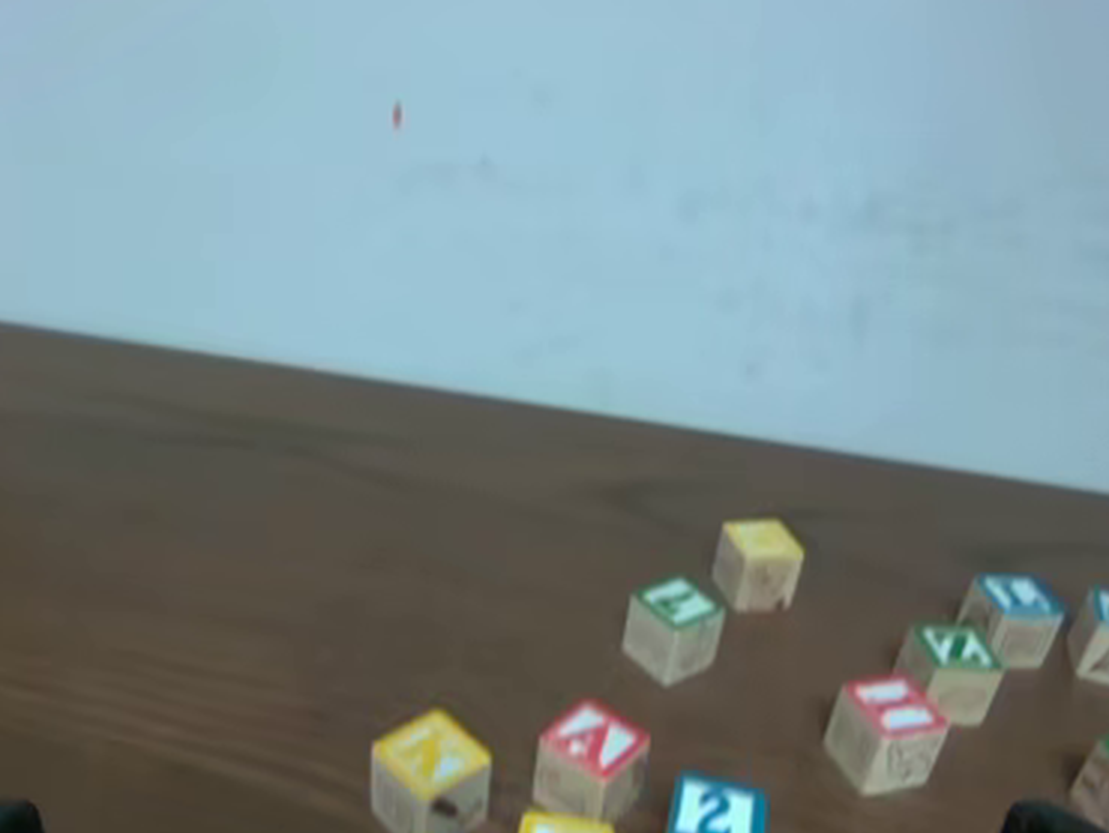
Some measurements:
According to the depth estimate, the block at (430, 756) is 327 mm from the camera.
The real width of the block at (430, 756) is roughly 44 mm.
